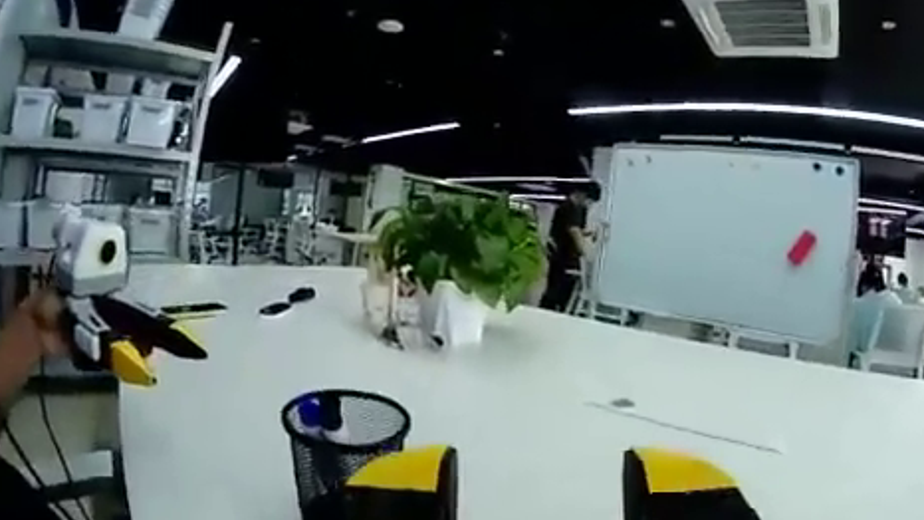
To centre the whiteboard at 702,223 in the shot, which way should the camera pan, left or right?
Right.
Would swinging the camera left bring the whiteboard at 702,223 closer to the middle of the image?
No.
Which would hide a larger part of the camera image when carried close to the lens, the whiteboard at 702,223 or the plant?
The whiteboard.
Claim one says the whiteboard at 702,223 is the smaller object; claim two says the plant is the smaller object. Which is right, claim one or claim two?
Claim two.
